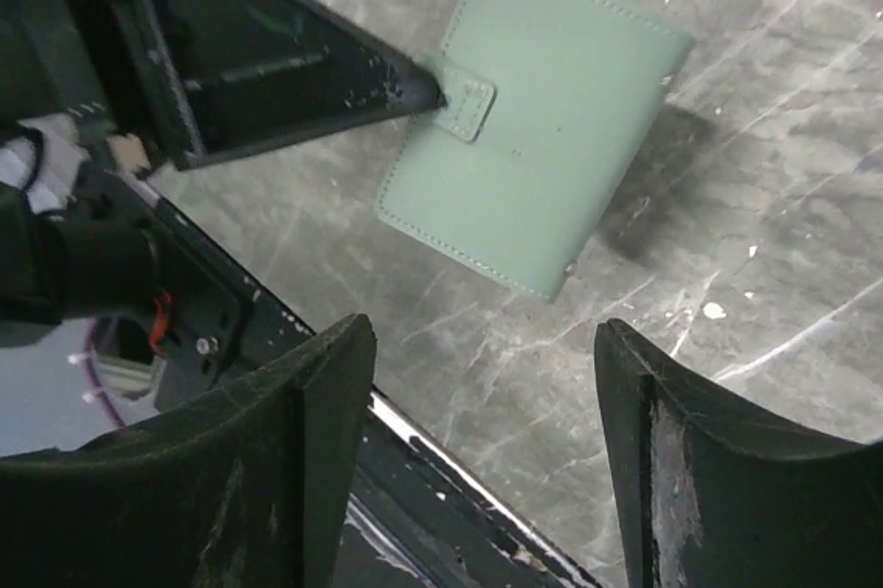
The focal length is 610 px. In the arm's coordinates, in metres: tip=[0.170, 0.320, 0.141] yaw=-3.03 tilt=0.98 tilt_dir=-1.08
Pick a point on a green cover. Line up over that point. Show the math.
Green cover: at (554, 73)
Where the gripper would land: (645, 295)
Error right in the picture ≈ -0.009 m
Error up in the picture ≈ 0.076 m
Picture right, in the arm's axes = (cos(yaw), sin(yaw)) = (cos(-3.03), sin(-3.03)) = (-0.994, -0.111)
Picture up, in the arm's axes = (-sin(yaw), cos(yaw)) = (0.111, -0.994)
Move = error right · picture right + error up · picture up = -0.009 · (-0.994, -0.111) + 0.076 · (0.111, -0.994) = (0.017, -0.075) m
Goal = tip + move = (0.170, 0.320) + (0.017, -0.075) = (0.187, 0.245) m
Length of the move = √(0.017² + (-0.075)²) = 0.077 m
Lined up already (within 0.02 m)? 0.077 ≥ 0.02, so no
